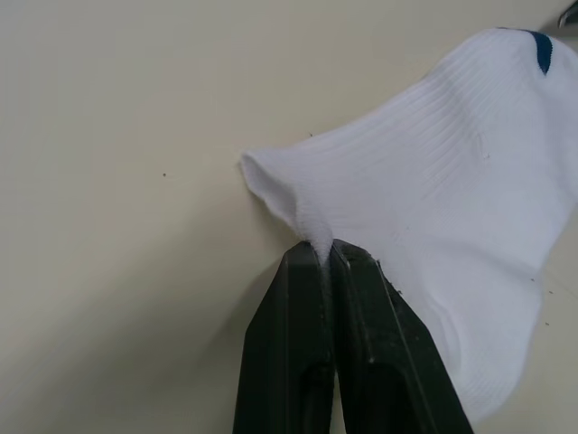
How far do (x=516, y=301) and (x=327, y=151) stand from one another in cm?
8.0

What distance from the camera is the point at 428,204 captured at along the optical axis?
0.396 feet

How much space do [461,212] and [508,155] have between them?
1.53 inches

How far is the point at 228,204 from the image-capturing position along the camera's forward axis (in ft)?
0.368

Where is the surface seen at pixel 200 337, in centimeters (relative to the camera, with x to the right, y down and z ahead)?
(-2.4, 3.4, 9.8)

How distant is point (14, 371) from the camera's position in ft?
0.292

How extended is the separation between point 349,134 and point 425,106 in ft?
0.126

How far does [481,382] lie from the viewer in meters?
0.101

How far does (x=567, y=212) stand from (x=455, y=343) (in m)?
0.082

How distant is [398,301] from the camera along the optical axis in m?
0.069

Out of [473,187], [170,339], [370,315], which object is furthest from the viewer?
[473,187]

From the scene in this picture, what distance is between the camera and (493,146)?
139 mm

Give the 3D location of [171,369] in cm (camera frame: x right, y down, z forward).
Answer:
(-3.1, 4.1, 9.3)

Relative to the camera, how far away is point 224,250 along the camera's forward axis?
0.107 m

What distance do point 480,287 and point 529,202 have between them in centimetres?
4.7

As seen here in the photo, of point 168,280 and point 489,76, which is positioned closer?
point 168,280

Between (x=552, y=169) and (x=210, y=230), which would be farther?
(x=552, y=169)

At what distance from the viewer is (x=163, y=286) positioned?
0.102 metres

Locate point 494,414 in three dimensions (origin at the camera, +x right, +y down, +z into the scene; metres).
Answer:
(0.057, 0.055, 0.097)

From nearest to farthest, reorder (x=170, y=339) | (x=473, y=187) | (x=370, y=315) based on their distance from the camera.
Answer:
1. (x=370, y=315)
2. (x=170, y=339)
3. (x=473, y=187)

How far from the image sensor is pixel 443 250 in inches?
4.56

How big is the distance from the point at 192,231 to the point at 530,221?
124 millimetres
